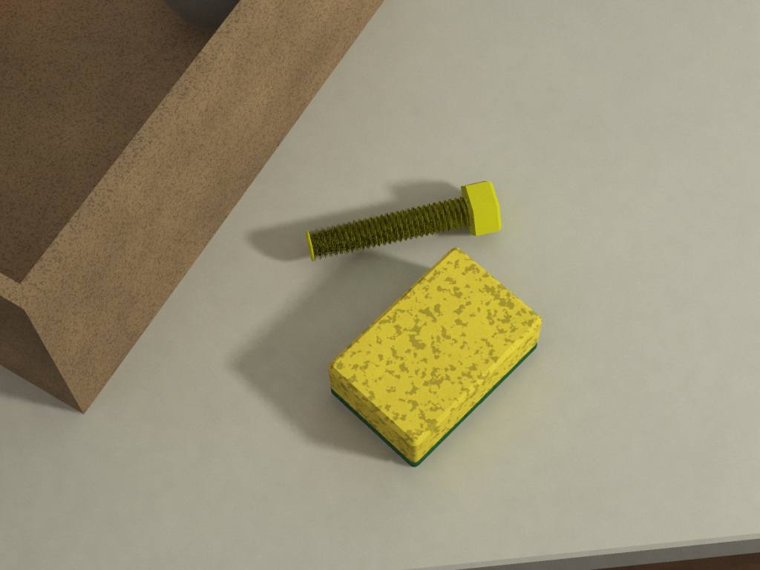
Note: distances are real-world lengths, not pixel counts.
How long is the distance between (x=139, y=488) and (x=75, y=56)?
0.243m

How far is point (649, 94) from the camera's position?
2.491 ft

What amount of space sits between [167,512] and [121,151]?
19.4cm

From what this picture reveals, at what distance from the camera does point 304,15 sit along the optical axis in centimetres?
69.6

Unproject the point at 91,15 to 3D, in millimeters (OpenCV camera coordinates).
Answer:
(-155, -145, 783)

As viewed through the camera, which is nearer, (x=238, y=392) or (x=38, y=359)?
(x=38, y=359)

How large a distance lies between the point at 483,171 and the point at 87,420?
0.233 metres

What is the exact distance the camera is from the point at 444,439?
0.677 meters

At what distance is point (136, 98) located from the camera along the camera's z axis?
76.0 cm

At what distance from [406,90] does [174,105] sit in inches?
6.99

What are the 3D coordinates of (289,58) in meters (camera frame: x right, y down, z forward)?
(-0.044, -0.110, 0.705)

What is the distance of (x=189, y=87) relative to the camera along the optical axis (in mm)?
623

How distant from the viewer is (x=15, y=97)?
761 millimetres

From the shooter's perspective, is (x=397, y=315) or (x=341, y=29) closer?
(x=397, y=315)

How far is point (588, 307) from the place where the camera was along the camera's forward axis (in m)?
0.707

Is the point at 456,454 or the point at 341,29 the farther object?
the point at 341,29

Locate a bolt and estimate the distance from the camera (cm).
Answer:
[413, 223], 70.7 cm

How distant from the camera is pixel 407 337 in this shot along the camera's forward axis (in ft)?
2.188
